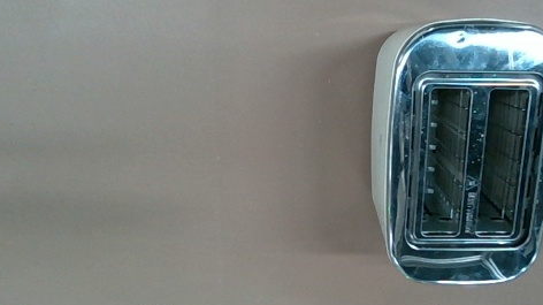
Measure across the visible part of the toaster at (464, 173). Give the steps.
Actual size ≈ 24.5 cm
Endpoints: (462, 283), (469, 18)
Size in the image = √((469 - 462)² + (283 - 18)²) = 265 px
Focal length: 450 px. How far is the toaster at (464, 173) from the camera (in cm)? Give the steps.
Depth = focal length · actual size / size in the image = 450 · 24.5 / 265 = 41.6 cm
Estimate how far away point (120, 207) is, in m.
0.596
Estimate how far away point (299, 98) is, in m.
0.564
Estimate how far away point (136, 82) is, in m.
0.555
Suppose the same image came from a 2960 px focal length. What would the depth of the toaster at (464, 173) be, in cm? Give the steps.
Depth = focal length · actual size / size in the image = 2960 · 24.5 / 265 = 273.7 cm
